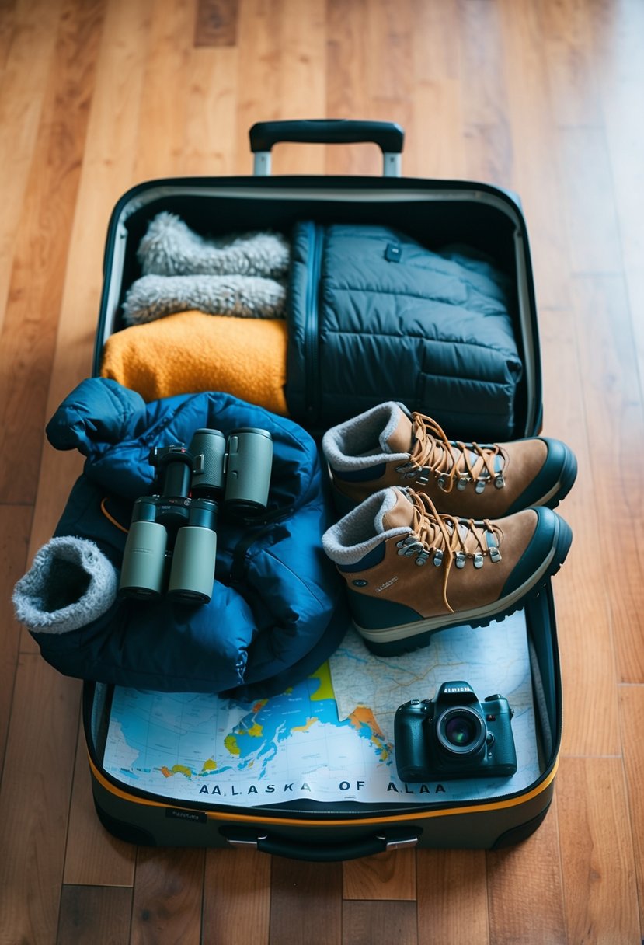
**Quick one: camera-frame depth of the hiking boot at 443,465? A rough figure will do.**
Depth: 1.5 meters.

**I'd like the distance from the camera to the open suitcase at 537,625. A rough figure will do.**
1.5 meters.

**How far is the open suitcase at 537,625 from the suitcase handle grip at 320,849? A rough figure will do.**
Roughly 0.3 meters in a straight line.

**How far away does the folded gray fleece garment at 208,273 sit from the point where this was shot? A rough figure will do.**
1.6 meters, roughly.

